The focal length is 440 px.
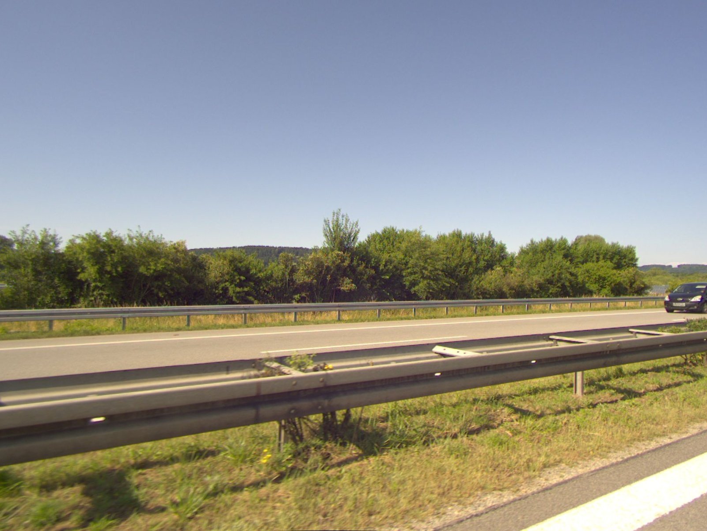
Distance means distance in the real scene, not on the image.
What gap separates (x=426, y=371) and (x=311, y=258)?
23565mm

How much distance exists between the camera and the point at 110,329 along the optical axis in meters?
13.2

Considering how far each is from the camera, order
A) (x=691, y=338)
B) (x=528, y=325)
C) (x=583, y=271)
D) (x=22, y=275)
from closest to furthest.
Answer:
(x=691, y=338), (x=528, y=325), (x=22, y=275), (x=583, y=271)

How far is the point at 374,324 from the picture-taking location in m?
15.2

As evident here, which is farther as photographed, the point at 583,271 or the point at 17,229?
the point at 583,271

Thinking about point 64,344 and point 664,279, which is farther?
point 664,279

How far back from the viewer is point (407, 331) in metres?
12.5

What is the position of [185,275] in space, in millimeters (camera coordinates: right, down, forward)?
(-9563, 540, 24356)

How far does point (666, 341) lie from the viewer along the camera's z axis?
6221 mm

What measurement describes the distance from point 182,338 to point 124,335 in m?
1.88

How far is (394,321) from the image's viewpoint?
16027 millimetres

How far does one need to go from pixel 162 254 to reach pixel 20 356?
1584cm

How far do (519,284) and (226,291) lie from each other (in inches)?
1021

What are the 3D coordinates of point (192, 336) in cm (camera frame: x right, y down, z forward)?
(-430, 183, 1143)

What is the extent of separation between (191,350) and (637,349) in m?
7.74

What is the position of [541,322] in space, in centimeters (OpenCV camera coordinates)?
(659, 195, 1561)

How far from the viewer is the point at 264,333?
12234mm

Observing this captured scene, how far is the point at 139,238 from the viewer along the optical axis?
2244cm

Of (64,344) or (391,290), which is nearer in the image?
(64,344)

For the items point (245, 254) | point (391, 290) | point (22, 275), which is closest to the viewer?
point (22, 275)

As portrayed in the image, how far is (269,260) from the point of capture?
92.0 ft

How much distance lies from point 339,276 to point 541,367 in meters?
23.0

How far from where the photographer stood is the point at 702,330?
6693 mm
